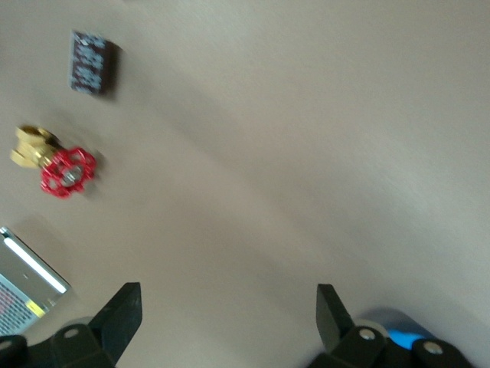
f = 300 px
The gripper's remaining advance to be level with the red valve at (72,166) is 103 mm.
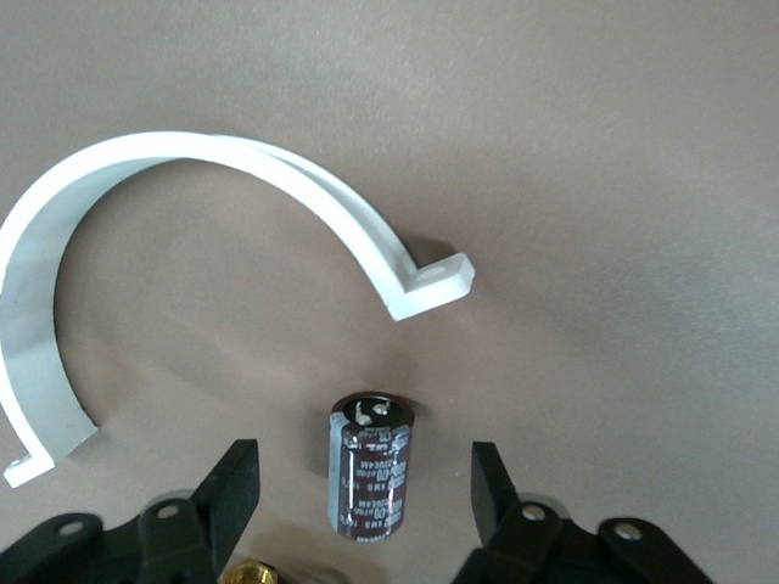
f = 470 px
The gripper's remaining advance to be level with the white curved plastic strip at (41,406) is 19 mm.
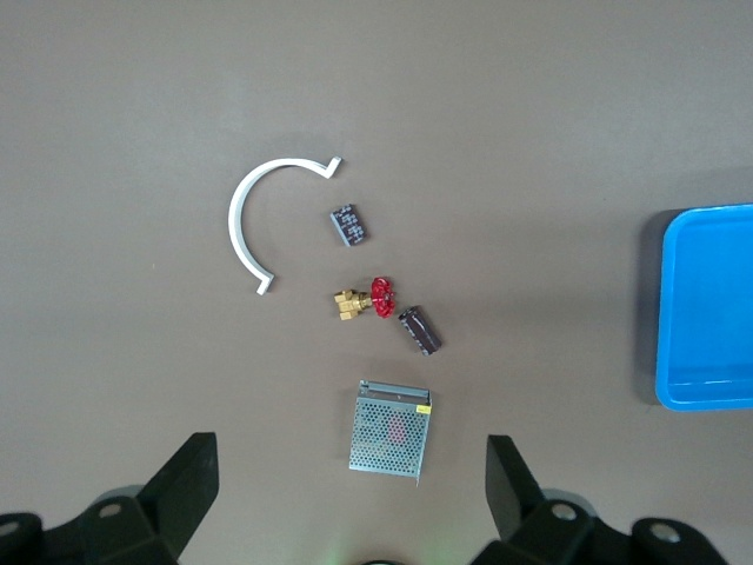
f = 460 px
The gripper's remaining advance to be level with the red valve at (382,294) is 402 mm.
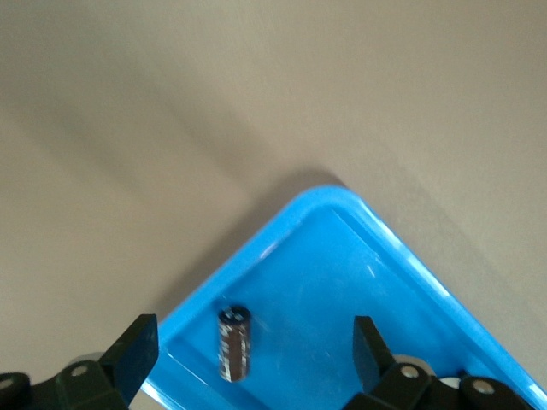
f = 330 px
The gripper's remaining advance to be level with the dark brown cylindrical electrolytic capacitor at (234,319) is 123 mm.
